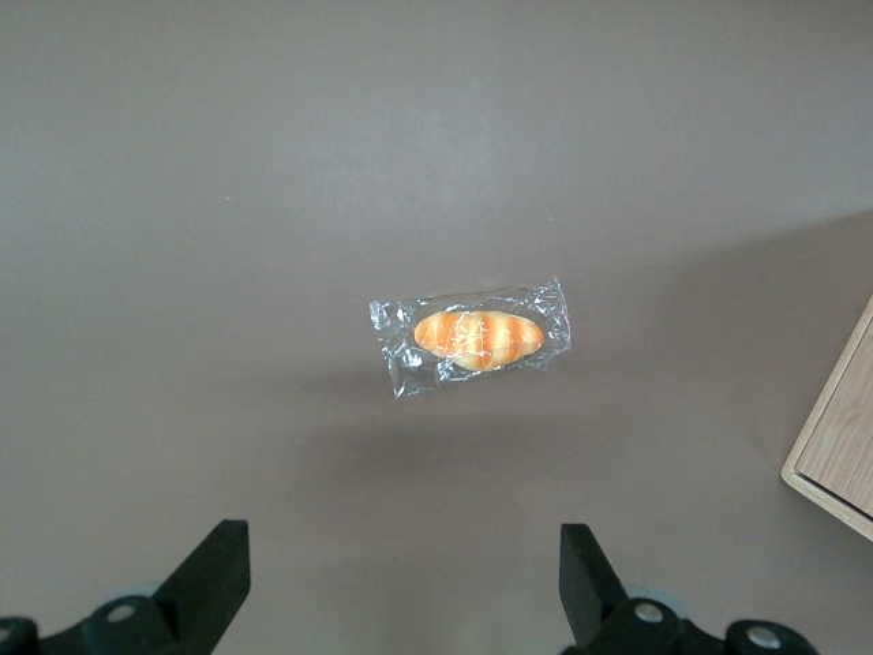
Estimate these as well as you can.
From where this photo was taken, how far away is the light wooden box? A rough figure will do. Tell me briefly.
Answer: Its depth is about 54cm.
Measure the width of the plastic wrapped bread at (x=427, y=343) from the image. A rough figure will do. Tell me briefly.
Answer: 8cm
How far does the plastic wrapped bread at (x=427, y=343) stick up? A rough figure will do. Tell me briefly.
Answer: It stands 3cm high.
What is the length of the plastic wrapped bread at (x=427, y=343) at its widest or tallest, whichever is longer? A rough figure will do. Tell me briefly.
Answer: Best guess, 20cm.
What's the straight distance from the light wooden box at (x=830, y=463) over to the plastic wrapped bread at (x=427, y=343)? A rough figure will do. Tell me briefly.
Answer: Looks like 43cm.
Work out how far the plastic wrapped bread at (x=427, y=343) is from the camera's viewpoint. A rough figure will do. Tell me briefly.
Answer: I'd say 54cm.
